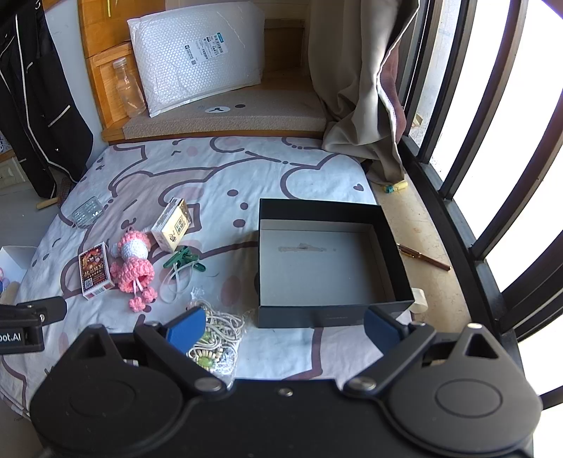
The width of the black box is 21.3 centimetres.
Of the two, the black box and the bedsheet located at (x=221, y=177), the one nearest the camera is the black box.
